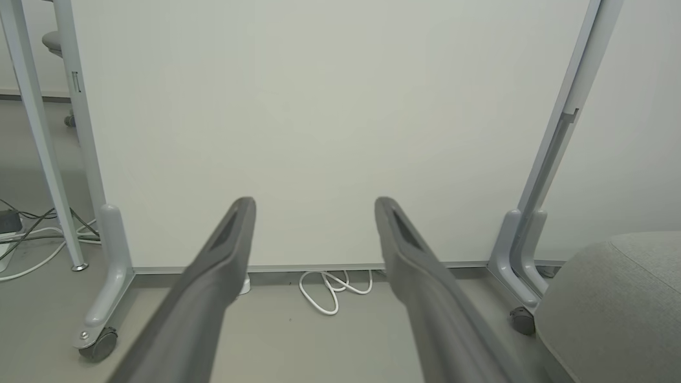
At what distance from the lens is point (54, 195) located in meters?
0.727

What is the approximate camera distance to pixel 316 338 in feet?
2.312

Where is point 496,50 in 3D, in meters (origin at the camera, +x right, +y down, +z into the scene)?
(0.316, -0.287, 0.640)

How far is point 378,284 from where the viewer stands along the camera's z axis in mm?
879

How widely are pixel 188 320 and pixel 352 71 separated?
0.608m

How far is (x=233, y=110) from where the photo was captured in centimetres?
60.6

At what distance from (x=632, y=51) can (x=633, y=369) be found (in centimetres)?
65.4

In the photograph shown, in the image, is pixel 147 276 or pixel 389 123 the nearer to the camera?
pixel 389 123

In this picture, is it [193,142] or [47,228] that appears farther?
[47,228]

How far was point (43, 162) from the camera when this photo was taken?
69.9 cm

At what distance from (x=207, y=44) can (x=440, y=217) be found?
641 millimetres

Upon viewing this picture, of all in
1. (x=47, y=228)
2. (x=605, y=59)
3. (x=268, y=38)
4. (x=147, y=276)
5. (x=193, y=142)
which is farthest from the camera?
(x=47, y=228)

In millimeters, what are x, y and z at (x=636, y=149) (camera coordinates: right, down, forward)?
(757, -108, 809)

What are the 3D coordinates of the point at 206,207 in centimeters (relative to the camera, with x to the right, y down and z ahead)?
(-29.4, 3.5, 68.4)

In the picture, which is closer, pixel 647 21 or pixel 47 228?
pixel 647 21

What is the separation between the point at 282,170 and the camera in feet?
2.221

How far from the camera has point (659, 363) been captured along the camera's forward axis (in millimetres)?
414

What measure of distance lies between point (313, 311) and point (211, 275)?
0.747 meters

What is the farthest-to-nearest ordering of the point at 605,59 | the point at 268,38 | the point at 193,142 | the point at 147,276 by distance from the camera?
the point at 147,276 → the point at 605,59 → the point at 193,142 → the point at 268,38

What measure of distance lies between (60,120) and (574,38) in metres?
2.322

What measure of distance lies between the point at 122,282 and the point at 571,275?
91.1 centimetres

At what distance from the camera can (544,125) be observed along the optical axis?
2.419ft

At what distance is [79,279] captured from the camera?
0.772 meters
